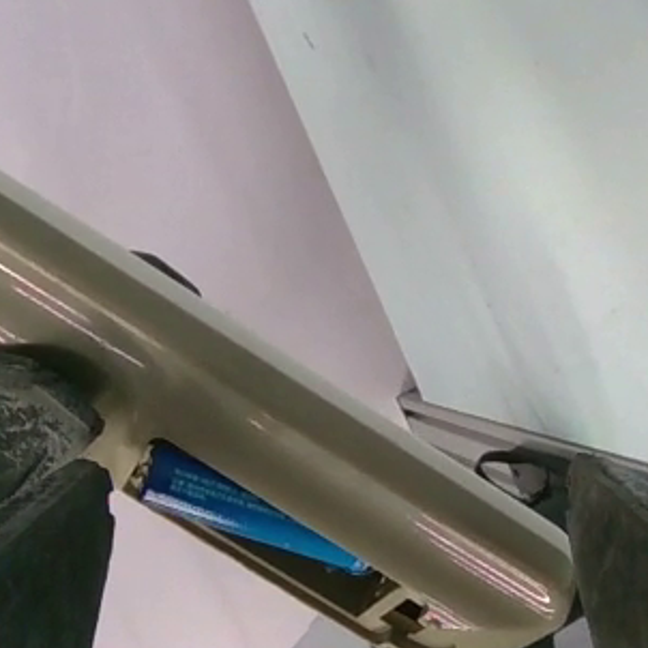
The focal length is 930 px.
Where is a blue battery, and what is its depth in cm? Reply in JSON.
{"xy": [187, 490], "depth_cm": 15.7}
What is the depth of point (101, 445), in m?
0.159
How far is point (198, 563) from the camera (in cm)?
77.2
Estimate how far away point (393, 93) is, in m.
0.524
